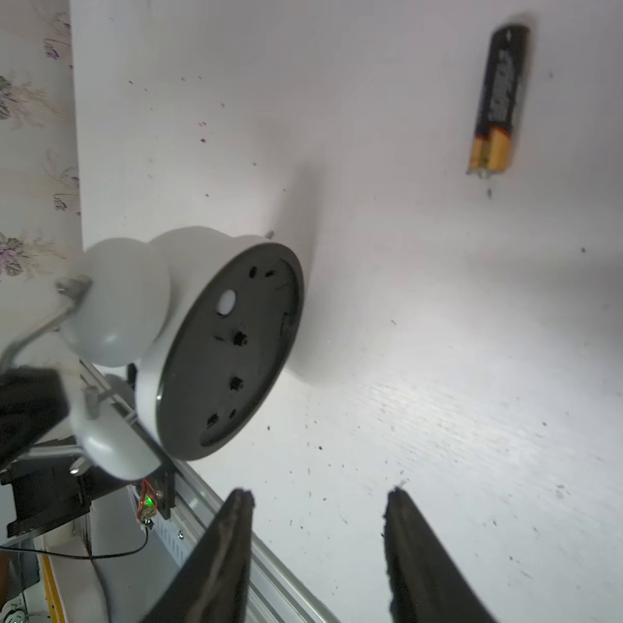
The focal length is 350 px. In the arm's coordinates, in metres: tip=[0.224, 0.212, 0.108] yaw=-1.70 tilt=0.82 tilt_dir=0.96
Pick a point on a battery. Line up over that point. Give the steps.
Battery: at (510, 40)
Where the gripper would land: (313, 508)
Error right in the image ≈ 0.015 m
Error up in the image ≈ 0.141 m
Image right, in the arm's axes = (cos(yaw), sin(yaw)) = (cos(-1.70), sin(-1.70)) = (-0.129, -0.992)
Image up, in the arm's axes = (-sin(yaw), cos(yaw)) = (0.992, -0.129)
Move = error right · image right + error up · image up = 0.015 · (-0.129, -0.992) + 0.141 · (0.992, -0.129) = (0.138, -0.033) m
Goal = tip + move = (0.224, 0.212) + (0.138, -0.033) = (0.362, 0.179) m
Length of the move = √(0.138² + (-0.033)²) = 0.142 m
Lined up already (within 0.02 m)? 0.142 ≥ 0.02, so no
